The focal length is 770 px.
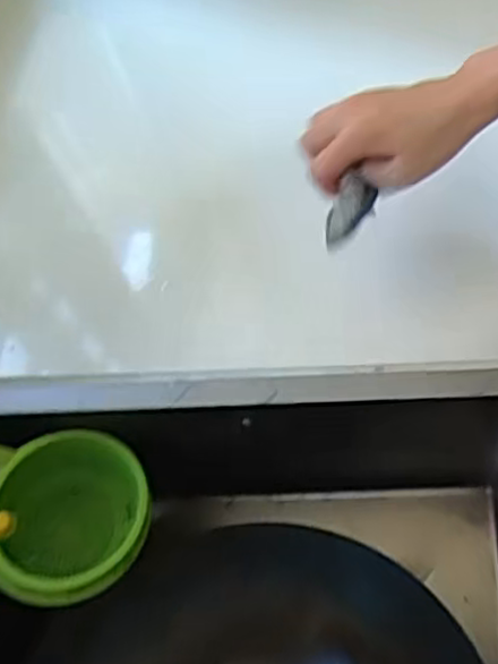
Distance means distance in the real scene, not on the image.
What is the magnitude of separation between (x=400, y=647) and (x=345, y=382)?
0.652ft

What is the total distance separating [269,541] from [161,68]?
51.0 cm

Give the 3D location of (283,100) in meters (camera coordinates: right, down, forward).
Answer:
(0.038, -0.263, 0.850)

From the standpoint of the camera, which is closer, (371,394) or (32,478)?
(371,394)

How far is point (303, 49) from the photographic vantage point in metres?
0.794

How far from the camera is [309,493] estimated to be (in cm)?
69.6

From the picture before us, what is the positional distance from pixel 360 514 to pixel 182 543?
155 millimetres

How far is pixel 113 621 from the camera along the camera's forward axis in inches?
23.92

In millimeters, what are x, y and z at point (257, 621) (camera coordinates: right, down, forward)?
(11, 202, 614)

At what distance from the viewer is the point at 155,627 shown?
0.610 meters

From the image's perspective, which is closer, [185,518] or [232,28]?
[185,518]

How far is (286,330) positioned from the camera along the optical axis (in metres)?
1.036

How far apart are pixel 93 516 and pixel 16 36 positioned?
0.504 metres

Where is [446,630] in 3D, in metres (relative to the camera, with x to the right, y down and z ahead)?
(0.145, 0.209, 0.588)

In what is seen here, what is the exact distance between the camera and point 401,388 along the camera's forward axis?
20.79 inches

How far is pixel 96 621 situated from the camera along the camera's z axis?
607 millimetres

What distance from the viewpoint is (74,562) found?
0.637m

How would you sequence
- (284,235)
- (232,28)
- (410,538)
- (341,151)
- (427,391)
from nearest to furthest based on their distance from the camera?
(341,151) < (427,391) < (410,538) < (232,28) < (284,235)

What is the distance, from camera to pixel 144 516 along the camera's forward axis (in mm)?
593

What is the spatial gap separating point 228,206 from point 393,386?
18.90 inches

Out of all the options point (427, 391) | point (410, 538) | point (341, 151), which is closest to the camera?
point (341, 151)

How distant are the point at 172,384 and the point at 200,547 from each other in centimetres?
13.9

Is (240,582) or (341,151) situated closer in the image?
(341,151)
